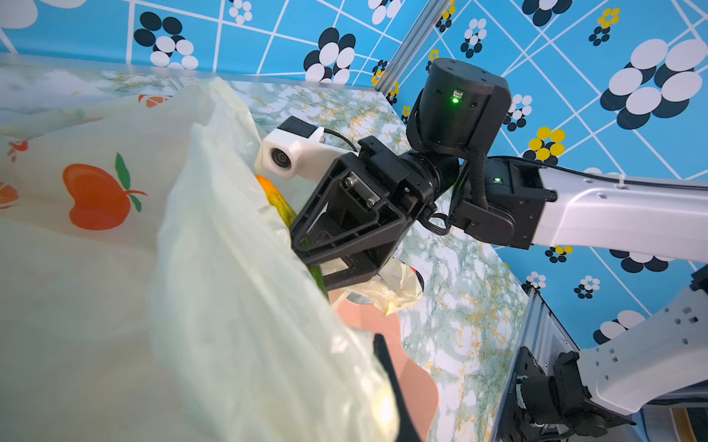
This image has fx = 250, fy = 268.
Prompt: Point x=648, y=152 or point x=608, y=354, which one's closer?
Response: point x=608, y=354

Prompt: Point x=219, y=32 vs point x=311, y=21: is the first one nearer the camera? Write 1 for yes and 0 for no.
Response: 1

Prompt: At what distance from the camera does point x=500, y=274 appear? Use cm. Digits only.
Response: 64.2

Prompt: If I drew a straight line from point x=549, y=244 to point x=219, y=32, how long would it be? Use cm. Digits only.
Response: 54.8

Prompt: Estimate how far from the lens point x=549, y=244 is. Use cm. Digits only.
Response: 20.2

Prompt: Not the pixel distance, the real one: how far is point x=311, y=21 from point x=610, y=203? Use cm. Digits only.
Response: 55.9

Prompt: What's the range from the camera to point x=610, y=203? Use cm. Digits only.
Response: 18.1

